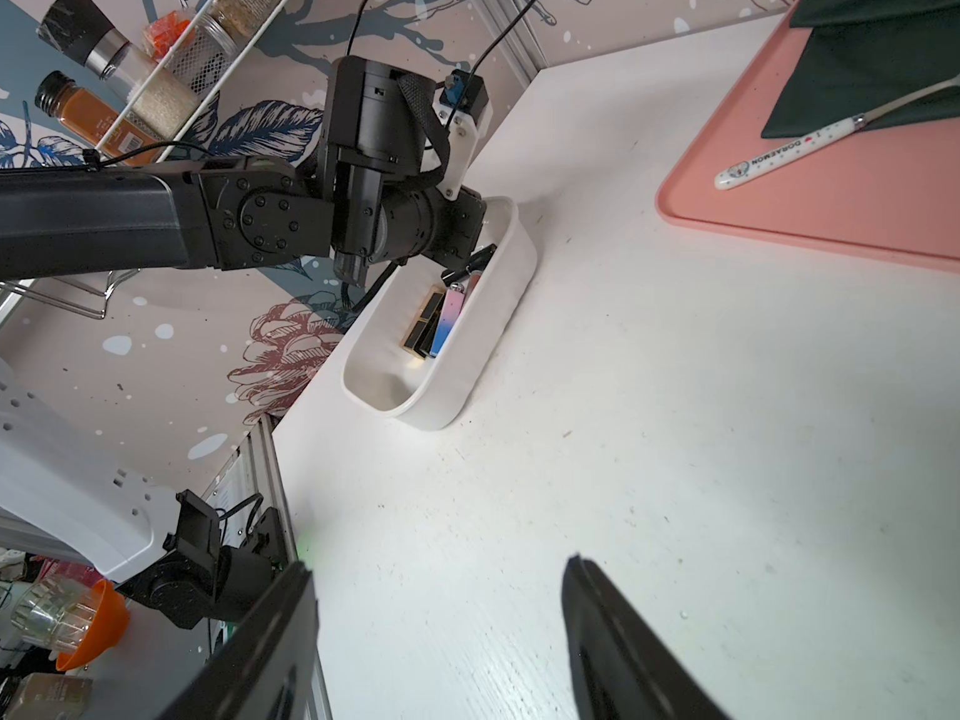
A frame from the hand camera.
Query: Robot, how far are your fingertips from the white storage box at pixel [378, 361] (centimeters)?
Result: 42.2
